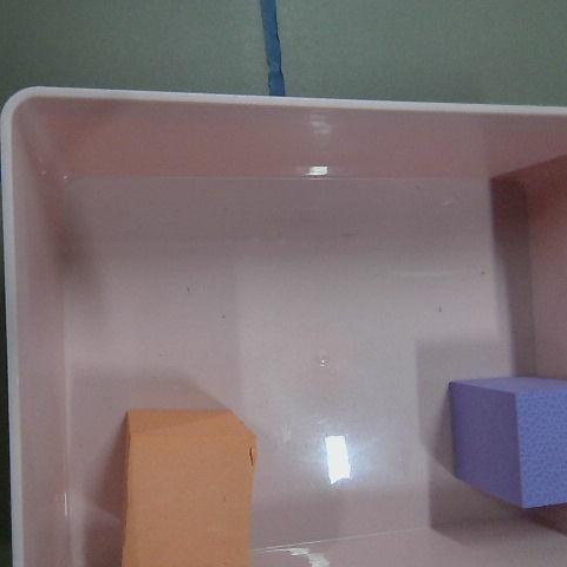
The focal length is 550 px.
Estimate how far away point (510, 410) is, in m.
0.297
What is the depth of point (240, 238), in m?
0.328
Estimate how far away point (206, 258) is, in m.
0.324
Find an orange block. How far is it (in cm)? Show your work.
Position in the image: (190, 460)
Edges: (126, 487), (250, 491)
Size in the image = sqrt((250 - 126)^2 + (491 - 487)^2) = 124 px
Physical size ≈ 5.9 cm
Depth = focal length * physical size / size in the image = 550 * 5.9 / 124 = 26.2 cm
